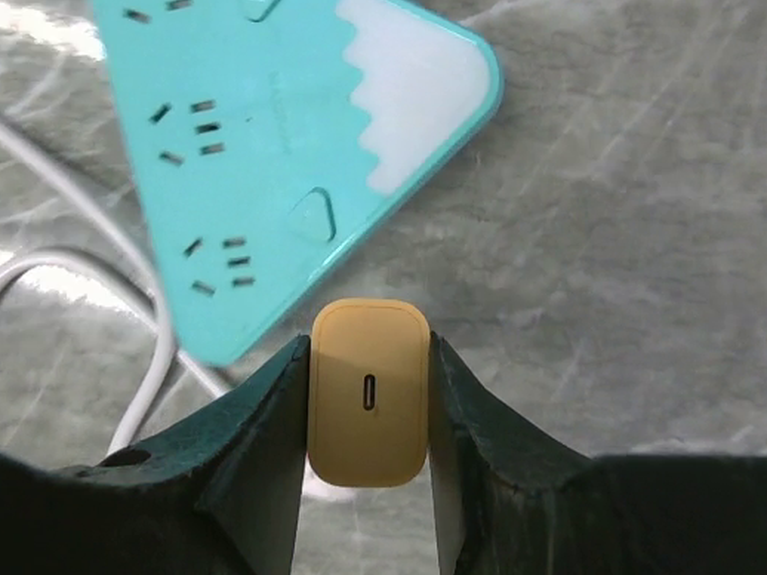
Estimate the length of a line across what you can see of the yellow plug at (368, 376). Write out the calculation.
Actual size ≈ 4.3 cm
Endpoints: (366, 487), (371, 299)
Size in pixels = sqrt((371 - 366)^2 + (487 - 299)^2) = 188 px
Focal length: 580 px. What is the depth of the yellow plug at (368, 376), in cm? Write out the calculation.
Distance from the camera = focal length * actual size / size in pixels = 580 * 4.3 / 188 = 13.3 cm
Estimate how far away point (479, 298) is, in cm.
22.4
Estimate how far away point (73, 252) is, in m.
0.21
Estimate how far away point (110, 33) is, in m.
0.17
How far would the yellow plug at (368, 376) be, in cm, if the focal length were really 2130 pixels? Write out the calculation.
Distance from the camera = focal length * actual size / size in pixels = 2130 * 4.3 / 188 = 48.7 cm
